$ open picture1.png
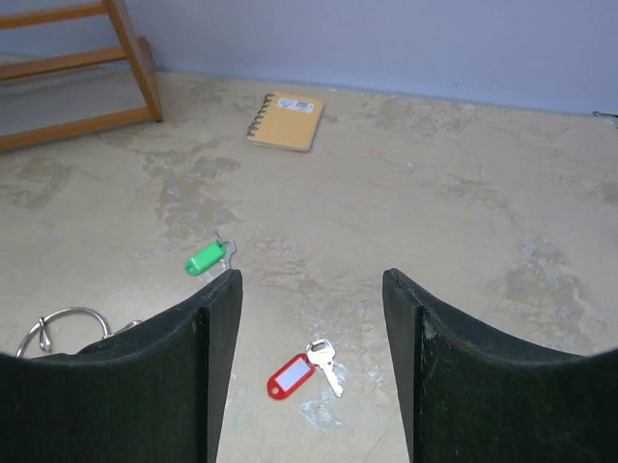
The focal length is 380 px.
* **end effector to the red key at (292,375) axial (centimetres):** 3.4
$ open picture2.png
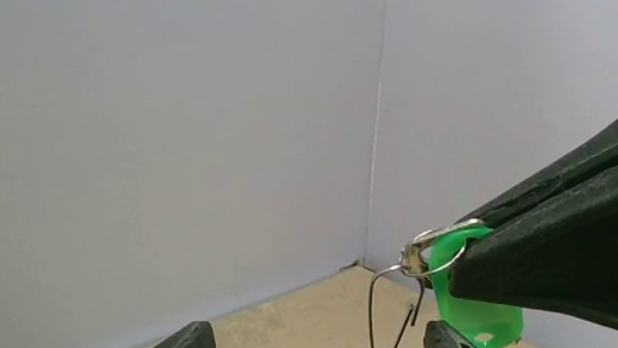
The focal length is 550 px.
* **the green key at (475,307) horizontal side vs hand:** right
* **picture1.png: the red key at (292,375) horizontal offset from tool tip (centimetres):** left: 1.9
